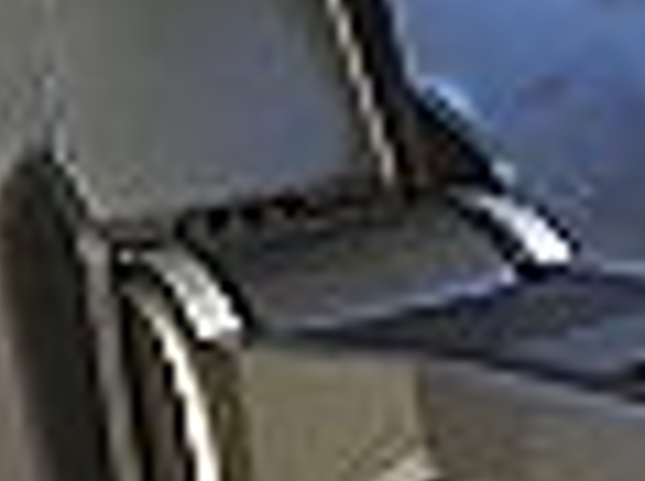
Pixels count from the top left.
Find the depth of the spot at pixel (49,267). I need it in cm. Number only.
39.5

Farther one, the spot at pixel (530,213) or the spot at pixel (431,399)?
spot at pixel (530,213)

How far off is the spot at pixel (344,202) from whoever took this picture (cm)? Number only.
53.1

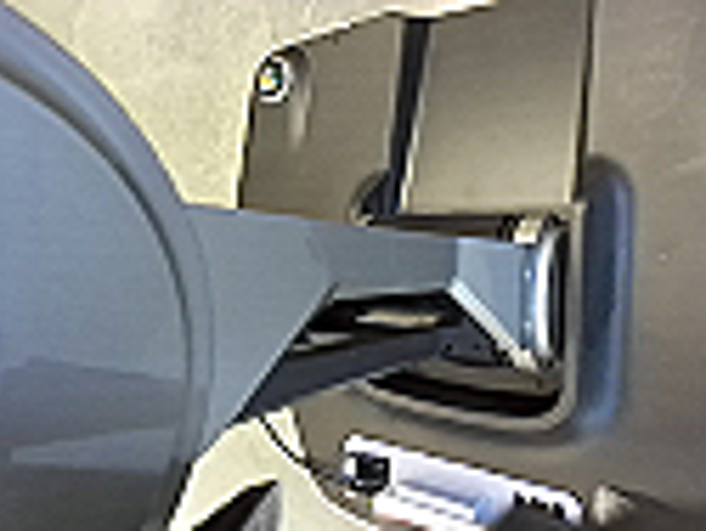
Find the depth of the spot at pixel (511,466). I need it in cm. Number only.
41.2

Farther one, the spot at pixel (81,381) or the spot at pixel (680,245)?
spot at pixel (680,245)

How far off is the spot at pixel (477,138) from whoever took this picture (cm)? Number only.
51.0

